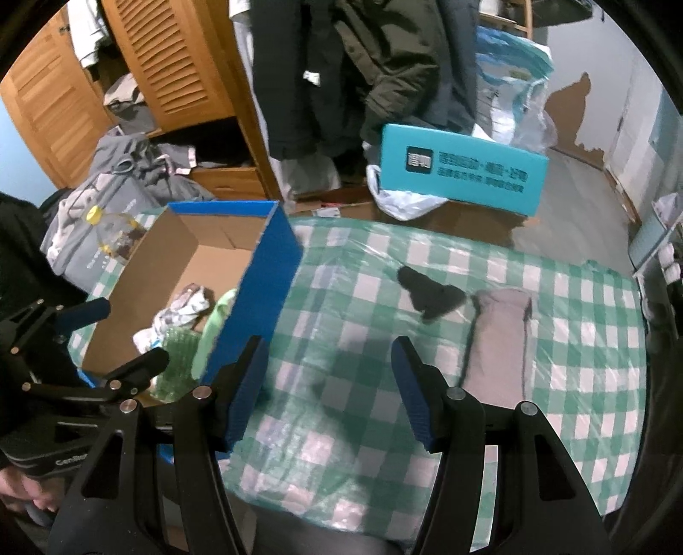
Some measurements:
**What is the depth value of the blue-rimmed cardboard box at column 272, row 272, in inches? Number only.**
12.2

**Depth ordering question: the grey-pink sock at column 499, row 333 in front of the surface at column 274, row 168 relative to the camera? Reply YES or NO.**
YES

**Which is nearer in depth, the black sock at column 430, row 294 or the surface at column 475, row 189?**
black sock at column 430, row 294

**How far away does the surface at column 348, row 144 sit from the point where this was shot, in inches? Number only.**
21.6

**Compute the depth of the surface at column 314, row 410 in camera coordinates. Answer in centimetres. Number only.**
26.8

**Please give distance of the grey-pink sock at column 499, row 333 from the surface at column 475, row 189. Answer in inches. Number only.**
12.5

